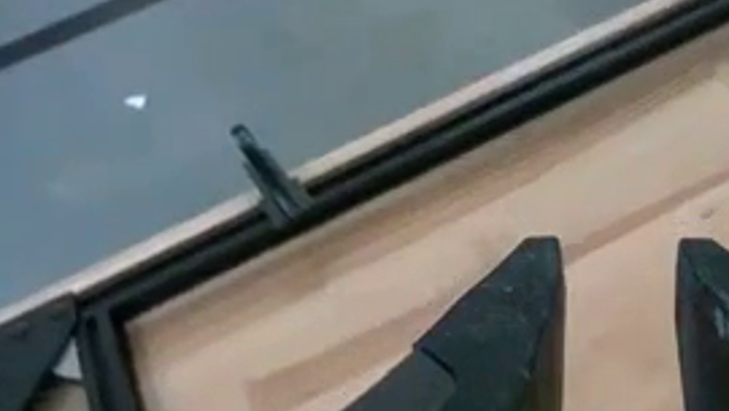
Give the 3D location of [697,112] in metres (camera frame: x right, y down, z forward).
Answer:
(0.198, -0.055, 0.495)

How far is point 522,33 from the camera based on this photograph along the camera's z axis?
1.694 m

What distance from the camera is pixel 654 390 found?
42.5cm

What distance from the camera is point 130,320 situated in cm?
53.3

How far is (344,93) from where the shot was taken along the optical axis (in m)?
1.740

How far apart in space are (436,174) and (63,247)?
1336 mm

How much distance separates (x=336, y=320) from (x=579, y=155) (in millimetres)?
166

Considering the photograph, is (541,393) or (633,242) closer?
(541,393)

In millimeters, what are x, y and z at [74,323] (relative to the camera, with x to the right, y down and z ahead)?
(-151, 61, 516)

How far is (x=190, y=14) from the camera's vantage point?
1.977 metres

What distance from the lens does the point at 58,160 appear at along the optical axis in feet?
6.066

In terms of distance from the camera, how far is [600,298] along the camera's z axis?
456mm

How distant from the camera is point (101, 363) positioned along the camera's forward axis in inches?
19.74

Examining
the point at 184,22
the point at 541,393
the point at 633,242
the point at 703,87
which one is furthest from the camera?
the point at 184,22

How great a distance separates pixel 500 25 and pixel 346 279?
1306mm

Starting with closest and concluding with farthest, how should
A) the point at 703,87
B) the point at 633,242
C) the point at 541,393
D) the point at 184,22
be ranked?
the point at 541,393, the point at 633,242, the point at 703,87, the point at 184,22

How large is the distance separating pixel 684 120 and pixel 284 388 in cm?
27.0

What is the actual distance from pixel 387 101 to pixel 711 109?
4.011 ft

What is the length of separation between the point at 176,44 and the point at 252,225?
1.486 metres

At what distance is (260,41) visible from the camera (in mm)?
1874

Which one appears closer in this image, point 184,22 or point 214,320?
point 214,320

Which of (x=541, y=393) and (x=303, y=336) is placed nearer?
(x=541, y=393)

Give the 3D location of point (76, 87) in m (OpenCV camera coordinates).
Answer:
(-0.580, -0.248, 1.949)
